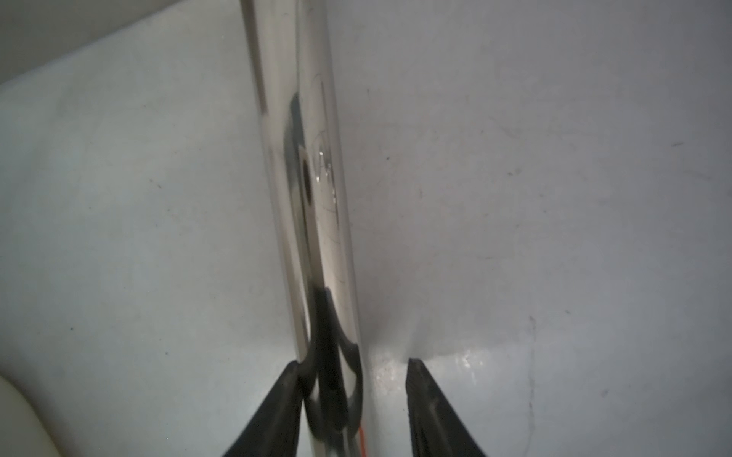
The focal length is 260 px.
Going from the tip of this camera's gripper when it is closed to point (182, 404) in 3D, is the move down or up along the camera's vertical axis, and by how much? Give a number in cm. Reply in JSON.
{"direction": "down", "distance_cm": 2.1}

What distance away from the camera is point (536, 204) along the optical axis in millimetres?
90

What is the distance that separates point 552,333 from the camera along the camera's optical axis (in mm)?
96

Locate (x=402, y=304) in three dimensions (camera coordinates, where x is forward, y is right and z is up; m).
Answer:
(0.098, 0.017, -0.027)

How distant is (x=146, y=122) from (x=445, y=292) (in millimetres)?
125

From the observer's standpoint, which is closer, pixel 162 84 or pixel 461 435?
pixel 461 435

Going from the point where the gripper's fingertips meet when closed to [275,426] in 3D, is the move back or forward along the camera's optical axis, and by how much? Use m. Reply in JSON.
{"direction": "back", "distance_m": 0.032}

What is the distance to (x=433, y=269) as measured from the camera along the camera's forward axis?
96 mm

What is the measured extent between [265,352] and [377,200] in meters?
0.073

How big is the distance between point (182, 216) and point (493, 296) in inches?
4.78

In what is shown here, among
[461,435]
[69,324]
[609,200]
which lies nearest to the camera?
[461,435]

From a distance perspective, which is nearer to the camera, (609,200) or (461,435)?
(461,435)

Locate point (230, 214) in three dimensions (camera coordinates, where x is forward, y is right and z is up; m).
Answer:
(0.098, -0.048, 0.005)

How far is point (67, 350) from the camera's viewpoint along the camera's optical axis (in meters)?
0.112

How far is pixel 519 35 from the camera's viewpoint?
0.082 m

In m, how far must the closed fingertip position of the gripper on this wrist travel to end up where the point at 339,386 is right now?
0.011

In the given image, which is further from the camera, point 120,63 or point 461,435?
point 120,63

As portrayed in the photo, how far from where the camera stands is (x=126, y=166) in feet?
0.319

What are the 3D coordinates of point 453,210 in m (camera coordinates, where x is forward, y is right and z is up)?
(0.092, 0.034, 0.006)

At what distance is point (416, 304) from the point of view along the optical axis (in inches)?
3.86

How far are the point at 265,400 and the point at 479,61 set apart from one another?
0.383 feet

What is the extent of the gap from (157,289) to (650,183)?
185mm

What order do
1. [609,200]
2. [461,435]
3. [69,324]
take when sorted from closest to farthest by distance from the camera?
1. [461,435]
2. [609,200]
3. [69,324]

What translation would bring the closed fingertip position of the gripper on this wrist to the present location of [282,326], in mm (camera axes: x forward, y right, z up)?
(8, -31, 14)

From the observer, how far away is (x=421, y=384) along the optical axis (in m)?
0.080

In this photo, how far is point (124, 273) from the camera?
10.4 centimetres

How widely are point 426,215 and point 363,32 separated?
6.1cm
